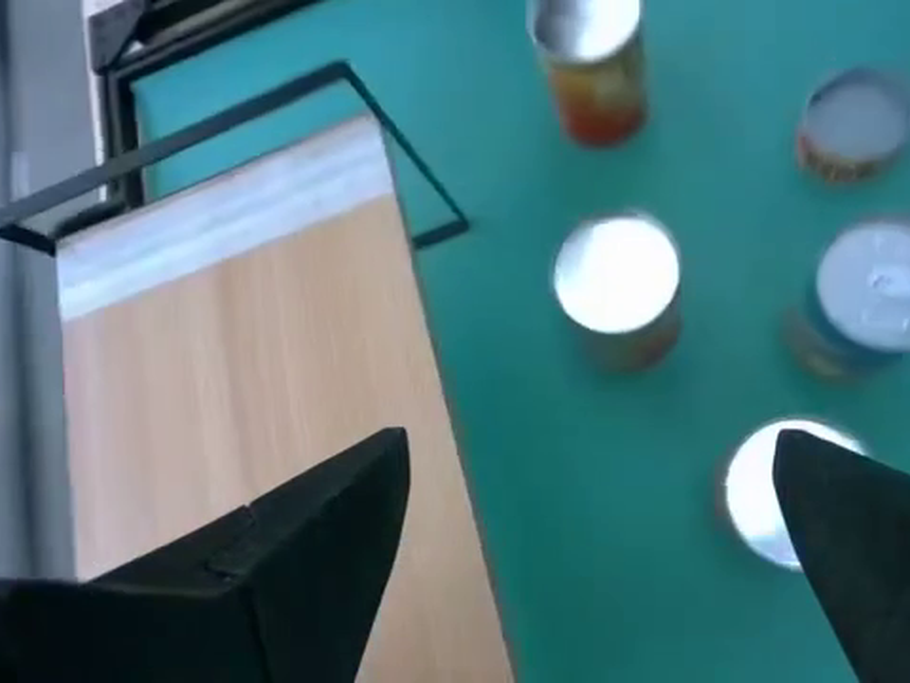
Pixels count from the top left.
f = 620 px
**Question:** Does the TCP fall short of the silver-topped can at [893, 285] after 0.09 m along its heading?
**Answer:** yes

**Question:** Left or right of the gripper: the silver-topped can at [893, 285]?
**Answer:** My answer: right.

